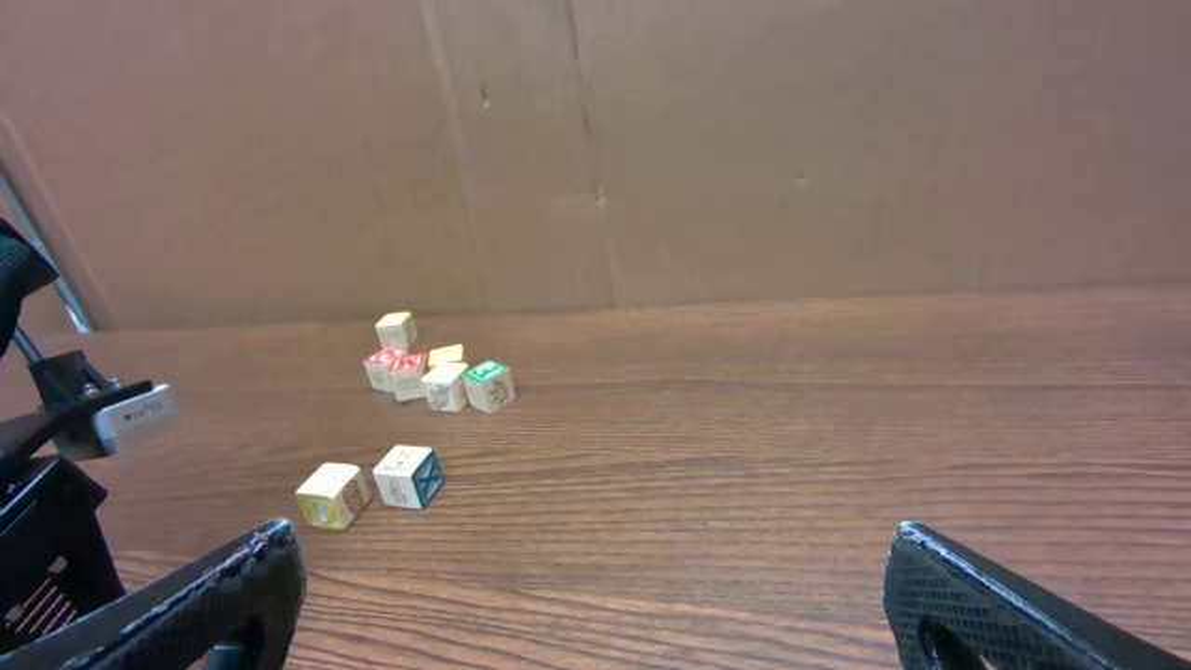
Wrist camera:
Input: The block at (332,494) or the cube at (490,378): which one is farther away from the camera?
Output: The cube, it's more distant.
